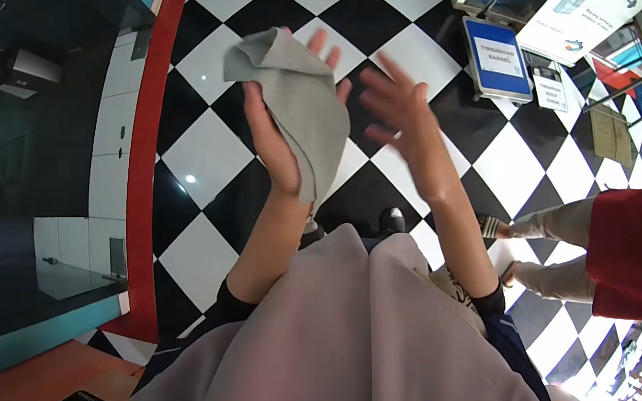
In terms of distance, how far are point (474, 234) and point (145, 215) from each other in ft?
5.32

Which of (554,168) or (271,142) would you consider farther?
(554,168)

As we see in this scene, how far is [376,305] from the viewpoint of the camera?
247 mm

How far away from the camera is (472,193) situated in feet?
4.65

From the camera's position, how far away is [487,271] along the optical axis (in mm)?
301

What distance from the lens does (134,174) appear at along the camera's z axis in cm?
144.0

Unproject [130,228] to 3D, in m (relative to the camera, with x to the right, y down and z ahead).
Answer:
(-1.091, 0.161, 1.441)

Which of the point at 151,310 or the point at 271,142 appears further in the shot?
the point at 151,310

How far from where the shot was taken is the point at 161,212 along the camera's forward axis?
142.3 centimetres

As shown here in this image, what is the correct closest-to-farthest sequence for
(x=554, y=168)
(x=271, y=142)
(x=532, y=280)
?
(x=271, y=142) < (x=532, y=280) < (x=554, y=168)

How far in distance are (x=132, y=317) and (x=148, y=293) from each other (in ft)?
0.68

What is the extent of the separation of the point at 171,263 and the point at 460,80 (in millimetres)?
1881

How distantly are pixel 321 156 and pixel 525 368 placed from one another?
30.5 cm

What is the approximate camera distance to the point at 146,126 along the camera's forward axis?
143.5 centimetres

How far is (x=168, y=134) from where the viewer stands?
56.81 inches

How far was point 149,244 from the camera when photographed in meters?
1.42

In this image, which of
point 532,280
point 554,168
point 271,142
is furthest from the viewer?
point 554,168

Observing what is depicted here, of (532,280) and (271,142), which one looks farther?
(532,280)

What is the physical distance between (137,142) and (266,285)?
5.100 feet

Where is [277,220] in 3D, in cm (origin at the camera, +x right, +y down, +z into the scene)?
(-3.8, 1.8, 25.9)

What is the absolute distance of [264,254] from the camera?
0.29 metres

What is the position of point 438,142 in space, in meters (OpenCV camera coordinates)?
(0.096, -0.047, 0.225)

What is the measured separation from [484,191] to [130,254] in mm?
1997
